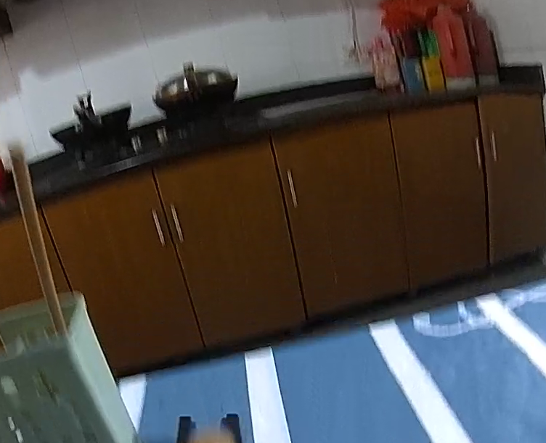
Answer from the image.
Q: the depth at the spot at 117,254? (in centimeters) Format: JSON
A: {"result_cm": 139.1}
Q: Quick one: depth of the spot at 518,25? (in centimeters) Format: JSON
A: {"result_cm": 157.6}
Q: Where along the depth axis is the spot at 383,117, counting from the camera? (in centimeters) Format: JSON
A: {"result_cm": 147.5}
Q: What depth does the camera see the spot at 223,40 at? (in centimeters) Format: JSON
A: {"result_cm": 185.1}
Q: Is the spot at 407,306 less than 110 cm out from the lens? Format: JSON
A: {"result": false}
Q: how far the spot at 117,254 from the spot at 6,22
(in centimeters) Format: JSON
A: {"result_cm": 120.5}
